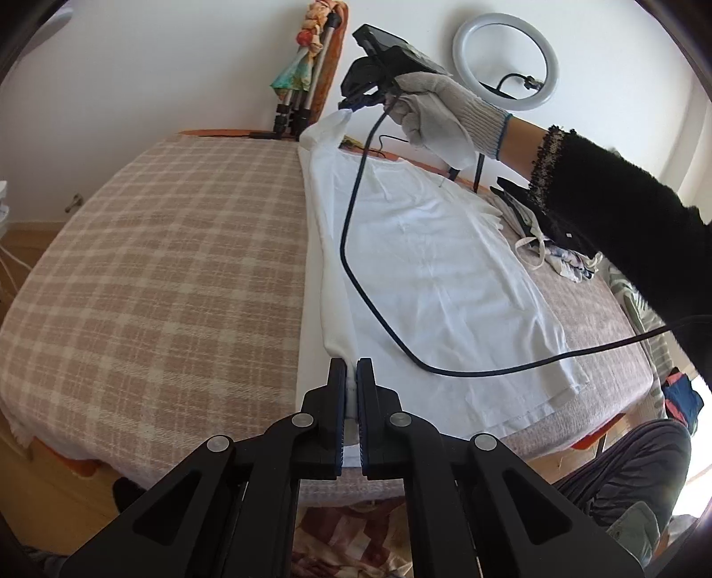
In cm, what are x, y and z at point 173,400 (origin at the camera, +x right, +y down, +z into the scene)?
(-11.5, 6.9, 14.0)

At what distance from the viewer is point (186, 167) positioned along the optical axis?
0.340 meters

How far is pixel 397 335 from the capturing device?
21.8cm

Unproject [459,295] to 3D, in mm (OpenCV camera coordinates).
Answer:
(117, 1, 276)

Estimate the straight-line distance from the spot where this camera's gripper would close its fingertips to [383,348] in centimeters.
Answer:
8.1

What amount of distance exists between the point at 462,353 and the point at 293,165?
0.373m

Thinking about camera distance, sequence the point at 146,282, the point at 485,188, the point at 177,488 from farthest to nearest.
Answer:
the point at 485,188, the point at 146,282, the point at 177,488

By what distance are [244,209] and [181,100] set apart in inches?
18.77

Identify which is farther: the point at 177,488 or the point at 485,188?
the point at 485,188

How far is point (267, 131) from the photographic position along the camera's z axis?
53.7 cm

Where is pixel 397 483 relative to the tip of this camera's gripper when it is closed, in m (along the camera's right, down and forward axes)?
(0.030, 0.087, 0.013)

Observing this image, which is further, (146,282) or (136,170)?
(136,170)

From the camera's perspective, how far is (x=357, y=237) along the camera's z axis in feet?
0.966

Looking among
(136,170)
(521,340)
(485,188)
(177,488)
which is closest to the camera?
(177,488)

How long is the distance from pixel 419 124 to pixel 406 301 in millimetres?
199

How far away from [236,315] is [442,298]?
19.1 centimetres

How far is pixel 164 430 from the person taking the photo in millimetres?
126

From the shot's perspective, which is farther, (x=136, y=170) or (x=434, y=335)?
(x=136, y=170)

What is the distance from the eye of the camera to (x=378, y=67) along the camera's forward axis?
0.794 ft

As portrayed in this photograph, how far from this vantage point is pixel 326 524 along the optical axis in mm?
361

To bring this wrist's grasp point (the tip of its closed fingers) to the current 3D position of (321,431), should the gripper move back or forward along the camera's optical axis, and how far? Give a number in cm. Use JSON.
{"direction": "back", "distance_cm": 5.6}

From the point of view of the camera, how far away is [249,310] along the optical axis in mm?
204

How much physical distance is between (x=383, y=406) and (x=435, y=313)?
0.175 m

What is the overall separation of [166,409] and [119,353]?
62 millimetres

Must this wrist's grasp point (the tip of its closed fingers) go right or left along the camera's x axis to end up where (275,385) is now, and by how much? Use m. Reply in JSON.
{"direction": "left", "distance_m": 0.050}

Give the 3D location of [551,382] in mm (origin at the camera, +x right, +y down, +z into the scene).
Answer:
(213, 93, 221)

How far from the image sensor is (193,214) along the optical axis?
0.267 m
